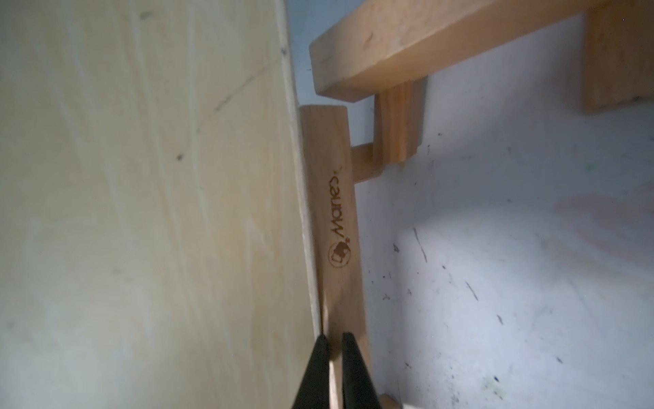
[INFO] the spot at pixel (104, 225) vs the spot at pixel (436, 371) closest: the spot at pixel (104, 225)
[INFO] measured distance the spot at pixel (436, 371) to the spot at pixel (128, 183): 16.6 centimetres
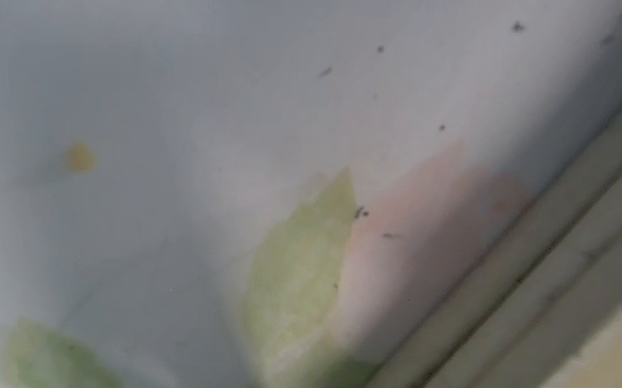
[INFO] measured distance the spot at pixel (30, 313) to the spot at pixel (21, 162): 2.8 centimetres
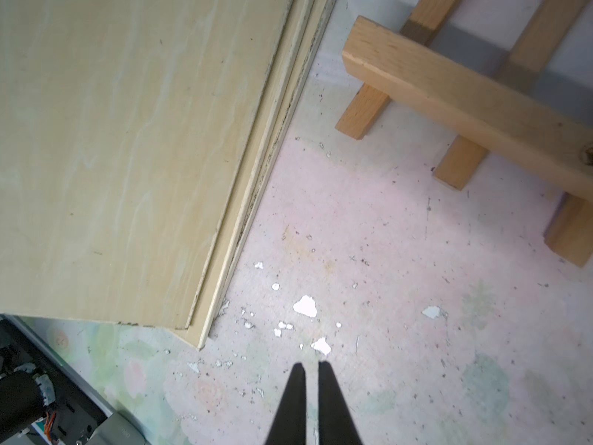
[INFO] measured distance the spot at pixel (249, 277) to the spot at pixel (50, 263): 13.3 centimetres
